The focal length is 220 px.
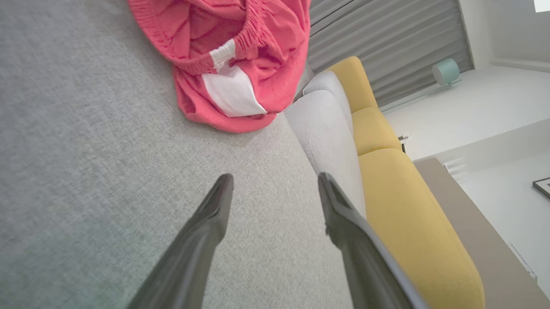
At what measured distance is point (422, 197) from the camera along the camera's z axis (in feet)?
3.400

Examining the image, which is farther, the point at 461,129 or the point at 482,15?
the point at 482,15

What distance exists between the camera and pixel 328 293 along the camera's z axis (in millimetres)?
240

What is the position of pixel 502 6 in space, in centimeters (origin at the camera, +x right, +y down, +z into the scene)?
(267.8, -174.9, 238.2)

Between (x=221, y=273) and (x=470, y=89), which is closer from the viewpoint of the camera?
(x=221, y=273)

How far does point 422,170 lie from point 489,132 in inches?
24.05

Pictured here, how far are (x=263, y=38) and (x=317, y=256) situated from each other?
0.815ft

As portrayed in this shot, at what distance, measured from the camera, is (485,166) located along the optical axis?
1674 mm

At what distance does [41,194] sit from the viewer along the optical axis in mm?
87

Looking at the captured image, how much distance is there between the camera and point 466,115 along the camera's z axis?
2039mm

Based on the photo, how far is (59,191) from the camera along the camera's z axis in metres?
0.093

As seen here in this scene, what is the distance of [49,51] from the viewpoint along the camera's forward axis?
10.8 centimetres

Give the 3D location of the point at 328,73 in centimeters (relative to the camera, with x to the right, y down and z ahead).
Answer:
(58.2, -87.8, 236.1)

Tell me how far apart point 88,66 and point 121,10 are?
67 millimetres

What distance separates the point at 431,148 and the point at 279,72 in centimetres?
211.0

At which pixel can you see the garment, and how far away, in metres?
(230,52), 0.168 metres

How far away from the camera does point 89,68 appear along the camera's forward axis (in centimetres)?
12.2

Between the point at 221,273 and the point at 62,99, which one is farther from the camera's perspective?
the point at 221,273
